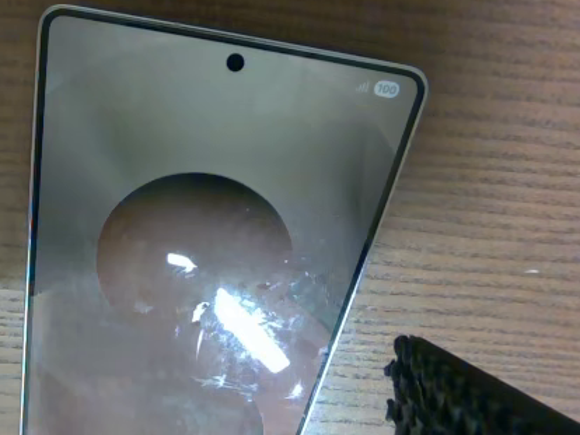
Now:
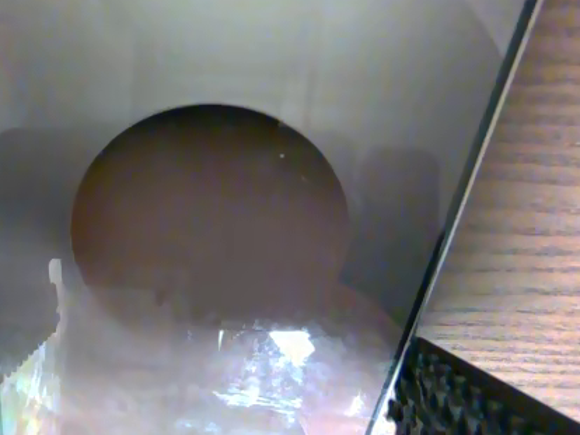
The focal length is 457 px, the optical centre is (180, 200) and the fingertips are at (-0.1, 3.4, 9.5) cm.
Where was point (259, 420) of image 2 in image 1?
[225, 399]
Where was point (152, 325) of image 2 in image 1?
[147, 324]
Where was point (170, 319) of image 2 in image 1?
[162, 320]
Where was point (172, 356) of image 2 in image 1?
[162, 348]
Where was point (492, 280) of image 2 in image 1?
[400, 301]
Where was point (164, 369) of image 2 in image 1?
[155, 358]
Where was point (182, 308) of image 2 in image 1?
[172, 312]
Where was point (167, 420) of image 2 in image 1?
[154, 398]
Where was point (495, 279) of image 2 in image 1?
[402, 300]
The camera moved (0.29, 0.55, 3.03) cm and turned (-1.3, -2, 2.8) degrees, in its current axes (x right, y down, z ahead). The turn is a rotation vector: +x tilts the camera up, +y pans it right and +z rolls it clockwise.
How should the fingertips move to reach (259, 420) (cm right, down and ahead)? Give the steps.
Match in image 1: (225, 399)
Lens distortion: small
Corrected for the turn = (225, 399) rotated by (1.3, 2, -2.8) degrees = (250, 385)
Shift in y = 385 - 420 = -35 px
Pixels from centre = 385 - 200 = 185 px
Depth = (focal length * move down - pixels from centre * move ahead) / shift = (457 * 0.55 - 185 * 3.03) / (-35) = (251.35 - 560.55) / (-35) = -309.2 / (-35) = 8.8 cm
Right of the camera = (x - centre x) * depth / focal length = (259 - 180) * 8.8 / 457 = 1.5 cm
Down from the camera = (y - centre y) * depth / focal length = (420 - 200) * 8.8 / 457 = 4.2 cm
Offset = (right, down, depth) - fingertips = (1.5, 4.2, 8.8) - (-0.1, 3.4, 9.5) = (1.6, 0.8, -0.7) cm
Is that point where the fingertips would close? yes
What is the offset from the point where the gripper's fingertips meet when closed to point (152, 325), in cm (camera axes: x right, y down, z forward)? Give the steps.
Match in image 1: (147, 324)
Lens distortion: small
Corrected for the turn = (147, 324) rotated by (1.3, 2, -2.8) degrees = (169, 314)
Shift in x = 169 - 152 = 17 px
Pixels from centre = 169 - 180 = -11 px
Depth = (focal length * move right - pixels from centre * move ahead) / shift = (457 * 0.29 - (-11) * 3.03) / 17 = (132.53 - (-33.33)) / 17 = 165.86 / 17 = 9.8 cm
Right of the camera = (x - centre x) * depth / focal length = (152 - 180) * 9.8 / 457 = -0.6 cm
Down from the camera = (y - centre y) * depth / focal length = (325 - 200) * 9.8 / 457 = 2.7 cm
Offset = (right, down, depth) - fingertips = (-0.6, 2.7, 9.8) - (-0.1, 3.4, 9.5) = (-0.5, -0.7, 0.3) cm
Is that point where the fingertips would close? maybe
